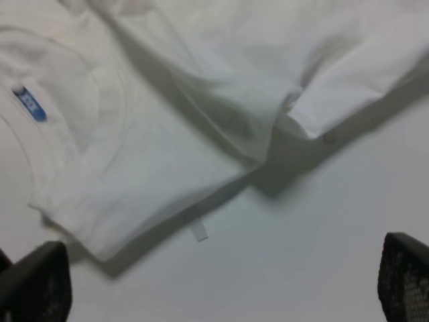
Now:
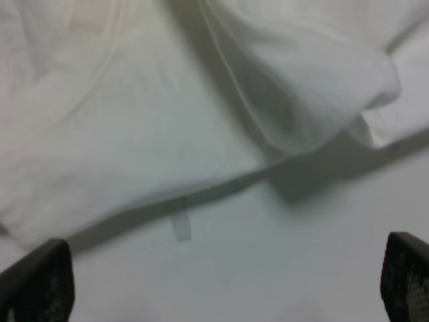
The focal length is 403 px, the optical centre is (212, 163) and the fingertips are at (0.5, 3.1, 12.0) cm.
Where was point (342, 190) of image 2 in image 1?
[305, 181]
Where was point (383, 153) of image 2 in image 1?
[325, 148]
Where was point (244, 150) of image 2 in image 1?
[228, 164]
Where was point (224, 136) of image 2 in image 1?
[212, 157]
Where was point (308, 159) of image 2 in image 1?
[275, 163]
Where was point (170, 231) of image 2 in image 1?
[191, 237]
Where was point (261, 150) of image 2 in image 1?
[238, 161]
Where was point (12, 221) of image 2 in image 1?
[84, 238]
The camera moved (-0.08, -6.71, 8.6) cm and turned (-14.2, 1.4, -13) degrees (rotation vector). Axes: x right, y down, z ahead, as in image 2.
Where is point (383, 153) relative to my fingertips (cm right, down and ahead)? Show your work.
Same point in image 1: (325, 148)
Lens distortion: small
Without the rotation = (325, 148) rotated by (14.2, -1.4, 13) degrees = (330, 72)
Shift in y = 72 - 153 = -81 px
Pixels from centre = 72 - 163 = -91 px
Depth = (focal length * move down - pixels from centre * move ahead) / shift = (403 * (-6.71) - (-91) * 8.6) / (-81) = (-2704.13 - (-782.6)) / (-81) = -1921.53 / (-81) = 23.7 cm
Right of the camera ≈ 9.9 cm
Down from the camera ≈ -0.6 cm
From the fingertips = (right, down, depth) - fingertips = (9.9, -0.6, 23.7) - (0.5, 3.1, 12.0) = (9.4, -3.7, 11.7) cm
Would closing now pinch that exact spot? no
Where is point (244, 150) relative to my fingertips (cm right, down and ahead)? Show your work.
Same point in image 1: (228, 164)
Lens distortion: small
Without the rotation = (228, 164) rotated by (14.2, -1.4, 13) degrees = (229, 66)
Shift in y = 66 - 150 = -84 px
Pixels from centre = 66 - 163 = -97 px
Depth = (focal length * move down - pixels from centre * move ahead) / shift = (403 * (-6.71) - (-97) * 8.6) / (-84) = (-2704.13 - (-834.2)) / (-84) = -1869.93 / (-84) = 22.3 cm
Right of the camera = (x - centre x) * depth / focal length = (244 - 212) * 22.3 / 403 = 1.8 cm
Down from the camera = (y - centre y) * depth / focal length = (150 - 163) * 22.3 / 403 = -0.7 cm
From the fingertips = (right, down, depth) - fingertips = (1.8, -0.7, 22.3) - (0.5, 3.1, 12.0) = (1.3, -3.8, 10.3) cm
Would closing now pinch that exact spot? no
